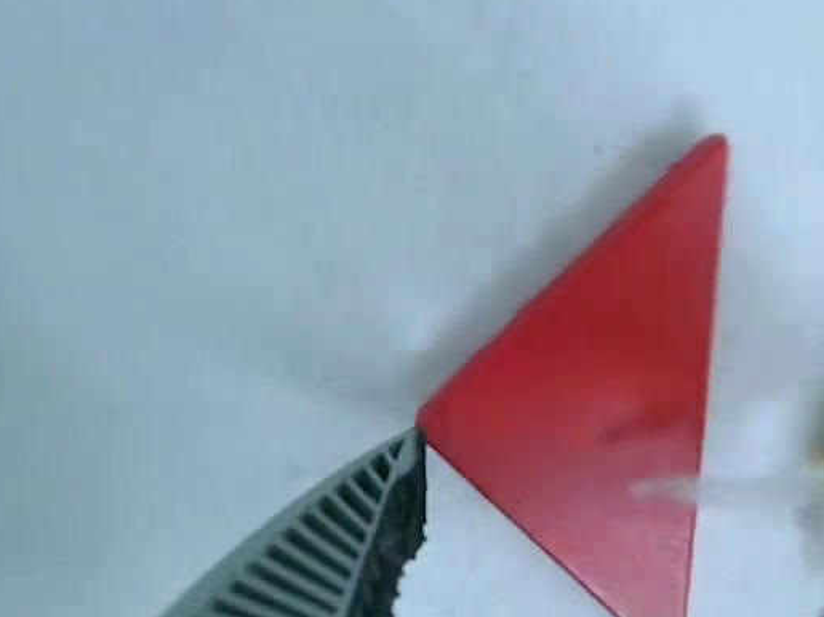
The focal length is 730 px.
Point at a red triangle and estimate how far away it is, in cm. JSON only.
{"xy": [608, 435], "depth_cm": 12.0}
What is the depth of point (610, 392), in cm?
11.8
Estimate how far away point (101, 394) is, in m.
0.120
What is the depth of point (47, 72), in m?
0.103
